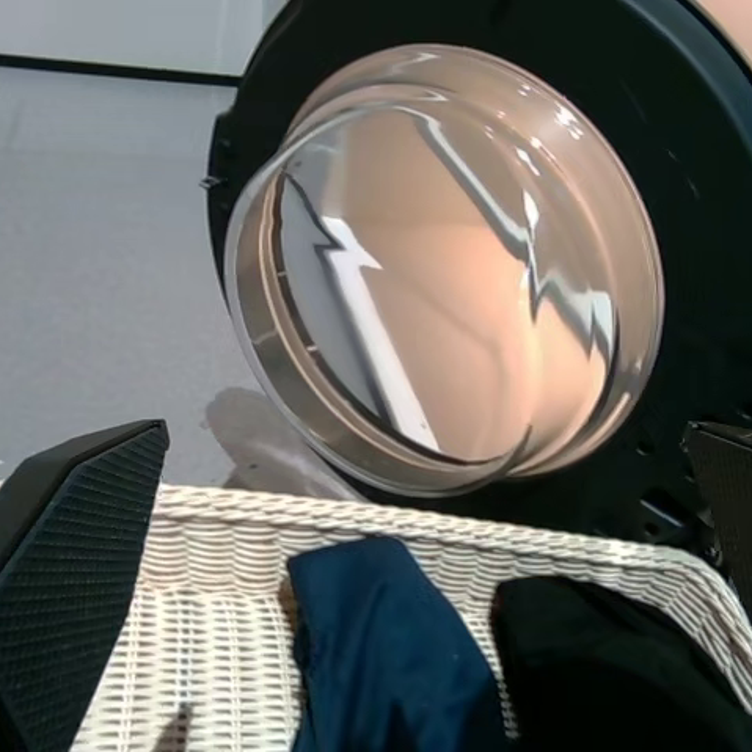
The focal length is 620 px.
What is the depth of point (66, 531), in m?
0.078
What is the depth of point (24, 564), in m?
0.069
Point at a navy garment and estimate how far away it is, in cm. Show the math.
Position in the image: (399, 680)
Opposite edges: (296, 648), (475, 644)
Apparent size = sqrt((475 - 296)^2 + (648 - 644)^2) = 179 px
Real size: about 8.7 cm
Distance = focal length * real size / apparent size = 620 * 8.7 / 179 = 30.1 cm
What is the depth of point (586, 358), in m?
0.332
